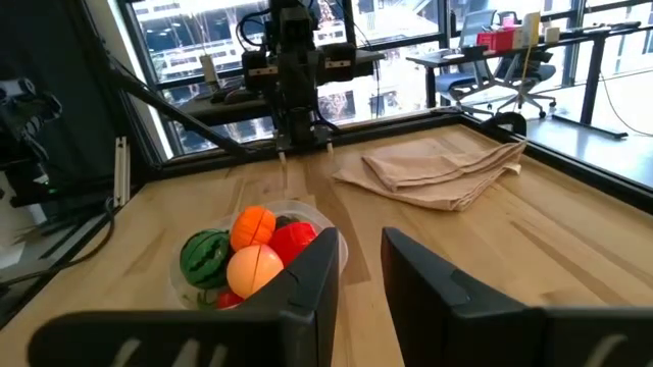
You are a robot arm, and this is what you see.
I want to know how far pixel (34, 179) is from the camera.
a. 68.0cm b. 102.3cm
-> a.
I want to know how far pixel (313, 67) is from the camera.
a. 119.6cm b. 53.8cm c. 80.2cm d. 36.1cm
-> b.
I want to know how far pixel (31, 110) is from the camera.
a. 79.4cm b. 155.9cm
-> a.
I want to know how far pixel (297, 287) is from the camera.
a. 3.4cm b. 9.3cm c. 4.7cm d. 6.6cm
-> d.
